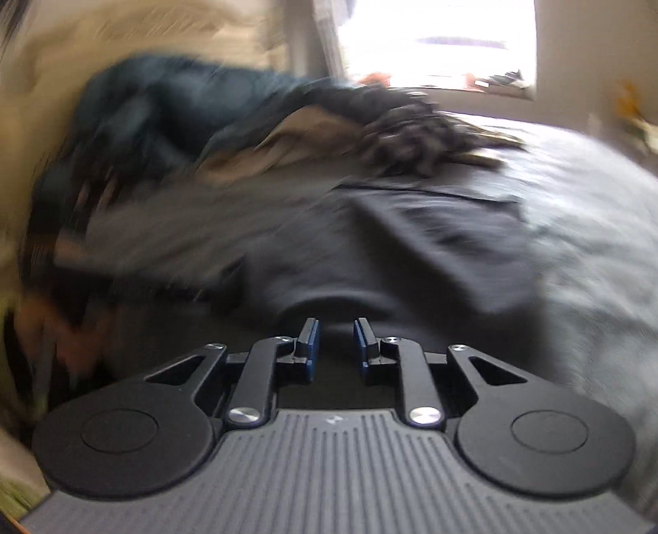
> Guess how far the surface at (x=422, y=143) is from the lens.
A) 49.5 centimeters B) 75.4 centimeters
A)
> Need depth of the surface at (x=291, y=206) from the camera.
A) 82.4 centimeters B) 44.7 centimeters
B)
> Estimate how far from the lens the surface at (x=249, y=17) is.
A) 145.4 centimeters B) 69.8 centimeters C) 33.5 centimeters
A)
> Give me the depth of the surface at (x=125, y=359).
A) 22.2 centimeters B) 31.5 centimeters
A)
